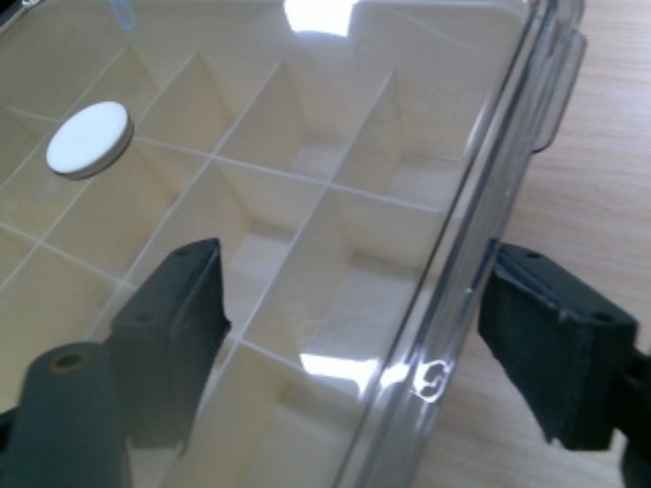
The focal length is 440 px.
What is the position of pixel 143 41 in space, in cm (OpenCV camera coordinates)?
(-10.3, -11.5, 24.6)

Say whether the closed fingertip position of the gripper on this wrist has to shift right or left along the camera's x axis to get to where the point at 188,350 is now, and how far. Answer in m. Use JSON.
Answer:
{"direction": "left", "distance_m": 0.030}

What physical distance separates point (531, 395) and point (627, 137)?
0.542 ft

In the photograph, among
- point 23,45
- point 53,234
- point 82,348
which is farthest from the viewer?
point 23,45

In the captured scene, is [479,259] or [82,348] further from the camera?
[479,259]

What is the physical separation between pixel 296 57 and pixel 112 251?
0.13 metres

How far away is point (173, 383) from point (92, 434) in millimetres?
20

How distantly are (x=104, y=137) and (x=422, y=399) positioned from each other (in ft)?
0.46

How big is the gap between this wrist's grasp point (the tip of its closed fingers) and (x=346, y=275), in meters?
0.08

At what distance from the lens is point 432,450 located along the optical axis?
0.499ft

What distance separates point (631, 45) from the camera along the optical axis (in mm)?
221

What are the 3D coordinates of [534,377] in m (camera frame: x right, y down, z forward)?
(0.038, 0.024, 0.081)

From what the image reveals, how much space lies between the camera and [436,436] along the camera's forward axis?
154 mm

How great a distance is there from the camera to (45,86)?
0.855ft

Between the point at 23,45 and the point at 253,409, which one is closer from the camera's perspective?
the point at 253,409

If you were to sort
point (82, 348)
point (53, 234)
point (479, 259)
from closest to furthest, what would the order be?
point (82, 348) → point (479, 259) → point (53, 234)

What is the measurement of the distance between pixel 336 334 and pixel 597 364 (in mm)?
118

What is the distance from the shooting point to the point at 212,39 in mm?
220

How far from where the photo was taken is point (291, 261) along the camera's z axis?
15.3 cm

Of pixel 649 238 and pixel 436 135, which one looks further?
pixel 436 135

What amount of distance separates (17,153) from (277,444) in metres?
0.24

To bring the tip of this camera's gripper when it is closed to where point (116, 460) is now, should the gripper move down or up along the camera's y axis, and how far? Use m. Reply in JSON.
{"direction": "down", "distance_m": 0.017}

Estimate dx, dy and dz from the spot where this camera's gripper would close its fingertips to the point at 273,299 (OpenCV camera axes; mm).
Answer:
(-23, 12, 36)

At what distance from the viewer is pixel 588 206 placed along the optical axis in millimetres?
184

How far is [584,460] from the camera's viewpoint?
140mm

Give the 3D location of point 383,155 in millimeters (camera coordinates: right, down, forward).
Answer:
(26, -39, 198)

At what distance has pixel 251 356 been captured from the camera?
0.14 metres
